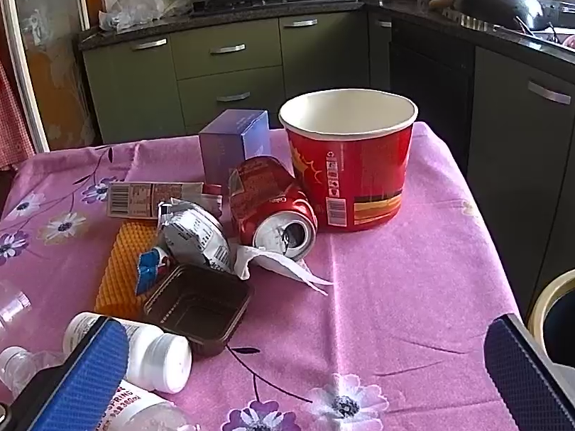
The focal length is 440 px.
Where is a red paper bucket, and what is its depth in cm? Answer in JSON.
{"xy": [351, 157], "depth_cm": 37.5}
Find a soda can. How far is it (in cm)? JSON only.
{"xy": [272, 206], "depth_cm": 36.2}
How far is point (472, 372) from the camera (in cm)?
26.4
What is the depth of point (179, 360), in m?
0.264
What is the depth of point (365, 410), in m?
0.250
